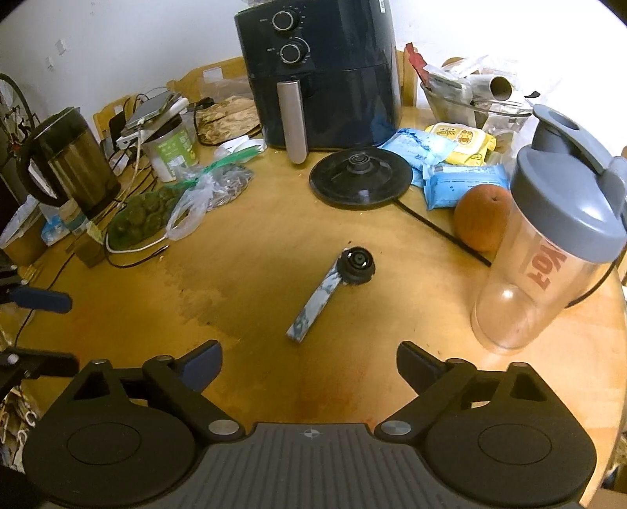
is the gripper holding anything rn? No, the jaws are open and empty.
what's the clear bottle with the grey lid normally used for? mixing and drinking shakes
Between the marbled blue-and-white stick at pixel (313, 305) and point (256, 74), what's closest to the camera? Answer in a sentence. Of the marbled blue-and-white stick at pixel (313, 305) and point (256, 74), the one in front from the camera's view is the marbled blue-and-white stick at pixel (313, 305).
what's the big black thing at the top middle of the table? an air fryer
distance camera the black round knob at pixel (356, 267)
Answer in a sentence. Measured from the camera, the black round knob at pixel (356, 267) is 292 millimeters away.
